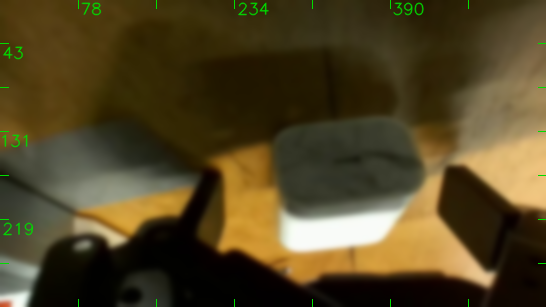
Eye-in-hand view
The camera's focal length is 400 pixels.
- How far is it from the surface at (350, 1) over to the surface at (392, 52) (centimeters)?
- 2.1cm.
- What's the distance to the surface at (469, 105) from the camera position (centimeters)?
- 12.2cm.
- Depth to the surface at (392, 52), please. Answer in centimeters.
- 9.8cm.
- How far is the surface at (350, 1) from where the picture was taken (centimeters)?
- 8.4cm.
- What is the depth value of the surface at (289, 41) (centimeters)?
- 9.1cm.
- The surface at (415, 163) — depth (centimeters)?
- 11.6cm.
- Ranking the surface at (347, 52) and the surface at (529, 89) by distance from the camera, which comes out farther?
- The surface at (529, 89).
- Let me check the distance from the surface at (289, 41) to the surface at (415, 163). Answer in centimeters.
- 5.3cm.
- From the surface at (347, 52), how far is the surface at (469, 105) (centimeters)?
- 4.9cm.
